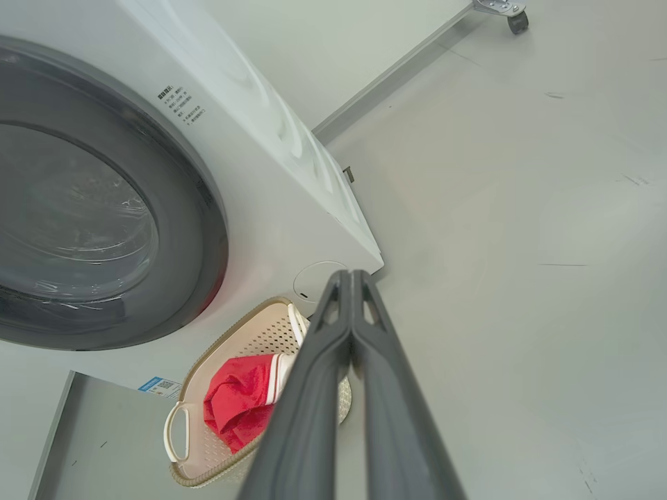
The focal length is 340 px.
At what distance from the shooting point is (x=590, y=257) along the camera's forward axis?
47.4 centimetres

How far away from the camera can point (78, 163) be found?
43.3 cm

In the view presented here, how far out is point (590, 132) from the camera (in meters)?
0.618

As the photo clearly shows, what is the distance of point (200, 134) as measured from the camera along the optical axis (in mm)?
418

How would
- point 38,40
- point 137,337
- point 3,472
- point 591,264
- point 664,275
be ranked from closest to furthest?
point 38,40
point 664,275
point 591,264
point 137,337
point 3,472

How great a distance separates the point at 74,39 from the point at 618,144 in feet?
2.541

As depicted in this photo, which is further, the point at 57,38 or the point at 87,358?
the point at 87,358

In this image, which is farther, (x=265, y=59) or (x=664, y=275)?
(x=265, y=59)

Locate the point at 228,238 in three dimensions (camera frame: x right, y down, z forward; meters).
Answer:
(-0.155, -0.017, 0.504)

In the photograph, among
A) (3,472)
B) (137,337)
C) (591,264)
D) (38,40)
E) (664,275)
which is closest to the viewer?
(38,40)

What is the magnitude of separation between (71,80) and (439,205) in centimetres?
63.2

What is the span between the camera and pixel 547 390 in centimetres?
39.9

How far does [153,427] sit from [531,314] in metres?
0.904

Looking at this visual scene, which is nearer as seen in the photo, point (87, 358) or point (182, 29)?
point (182, 29)

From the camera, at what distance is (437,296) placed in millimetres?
593

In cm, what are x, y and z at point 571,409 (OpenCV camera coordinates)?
(27.6, 18.4, 37.2)

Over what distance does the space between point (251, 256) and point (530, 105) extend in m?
0.685

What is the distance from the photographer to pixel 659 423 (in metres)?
0.317

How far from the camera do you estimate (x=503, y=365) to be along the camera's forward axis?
1.475ft

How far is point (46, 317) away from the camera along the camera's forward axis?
20.62 inches

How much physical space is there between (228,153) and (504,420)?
1.577 ft

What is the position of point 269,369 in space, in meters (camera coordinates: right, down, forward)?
(-0.107, 0.199, 0.557)

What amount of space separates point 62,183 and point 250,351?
1.239 ft
